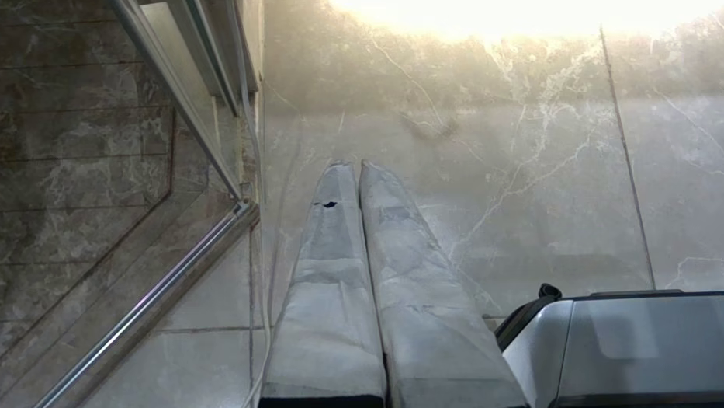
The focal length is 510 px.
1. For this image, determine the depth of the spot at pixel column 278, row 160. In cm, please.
76.9 cm from the camera.
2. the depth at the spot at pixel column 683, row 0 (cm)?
Depth: 90.5 cm.
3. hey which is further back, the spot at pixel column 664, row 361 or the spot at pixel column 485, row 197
The more distant is the spot at pixel column 485, row 197.
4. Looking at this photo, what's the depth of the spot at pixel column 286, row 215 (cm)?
I'd estimate 74.8 cm.
